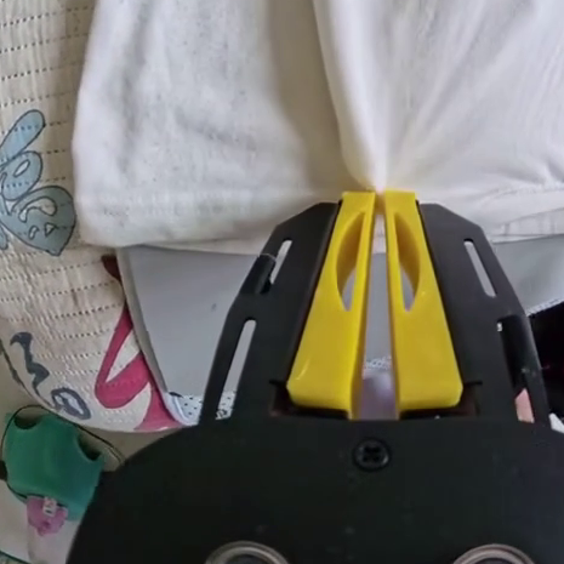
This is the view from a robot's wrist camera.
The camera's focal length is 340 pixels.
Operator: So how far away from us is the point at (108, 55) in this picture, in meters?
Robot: 0.108
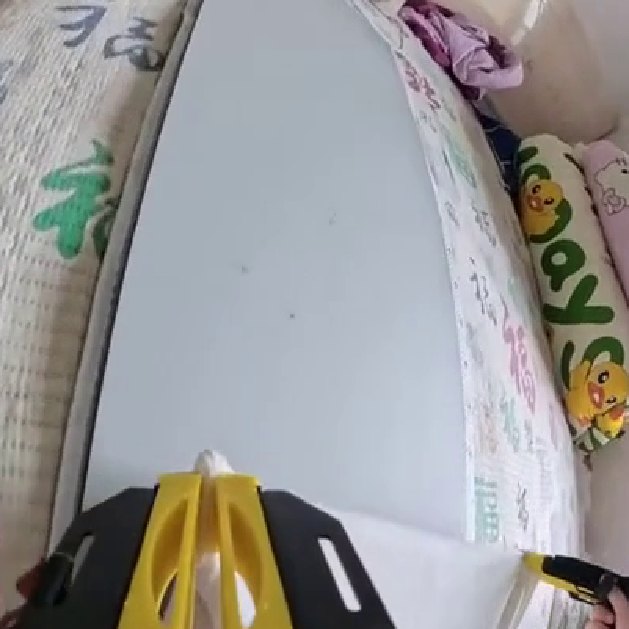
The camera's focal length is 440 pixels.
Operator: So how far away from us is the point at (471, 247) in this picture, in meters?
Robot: 0.769
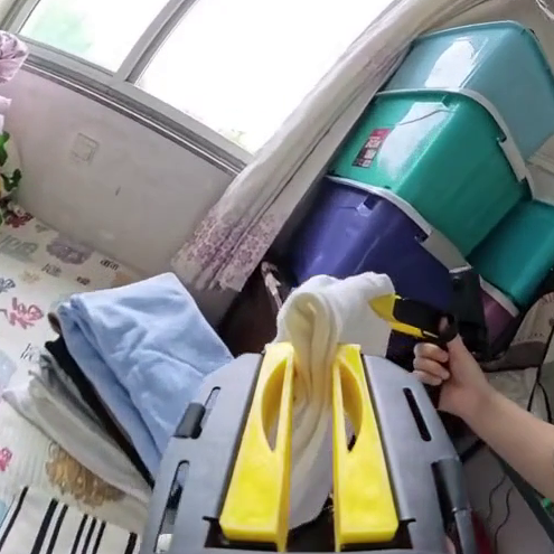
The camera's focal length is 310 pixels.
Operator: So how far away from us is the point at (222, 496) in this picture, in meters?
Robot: 0.060
